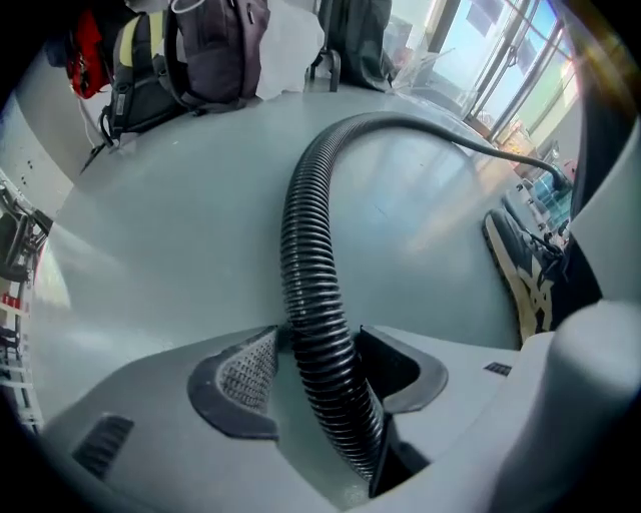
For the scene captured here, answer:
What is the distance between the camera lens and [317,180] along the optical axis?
11.2 centimetres

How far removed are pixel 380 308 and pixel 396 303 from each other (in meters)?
0.016

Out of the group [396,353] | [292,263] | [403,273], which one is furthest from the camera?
[403,273]

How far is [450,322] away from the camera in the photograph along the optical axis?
0.116 metres

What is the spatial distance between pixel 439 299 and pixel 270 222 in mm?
178

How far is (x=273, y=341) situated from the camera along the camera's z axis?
0.098m

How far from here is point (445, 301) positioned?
0.401 feet

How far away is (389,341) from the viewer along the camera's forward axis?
7.5 cm

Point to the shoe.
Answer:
(520,270)

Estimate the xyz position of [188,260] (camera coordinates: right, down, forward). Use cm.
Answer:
(-11.9, 0.4, 11.4)

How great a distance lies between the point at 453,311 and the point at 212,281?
22.7cm

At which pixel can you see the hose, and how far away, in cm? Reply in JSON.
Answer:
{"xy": [310, 250], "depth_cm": 10.0}

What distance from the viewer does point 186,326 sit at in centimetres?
9.2

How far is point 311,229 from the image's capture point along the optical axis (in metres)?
0.103

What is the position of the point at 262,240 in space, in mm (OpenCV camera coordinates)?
(-50, -13, 130)

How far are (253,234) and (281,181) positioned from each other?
7.2 cm

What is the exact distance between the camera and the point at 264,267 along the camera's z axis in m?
0.122

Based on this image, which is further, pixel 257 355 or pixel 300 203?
pixel 300 203

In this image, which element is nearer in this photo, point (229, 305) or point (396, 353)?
point (396, 353)
